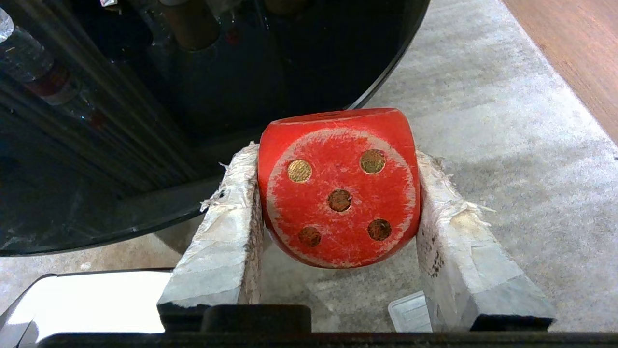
| the table at pixel <145, 120> distance from viewpoint (inches) | 13.8 |
| range to the point at <93, 60> (inches) | 15.8 |
| the point at <538, 112> observed depth (inches) | 30.5 |
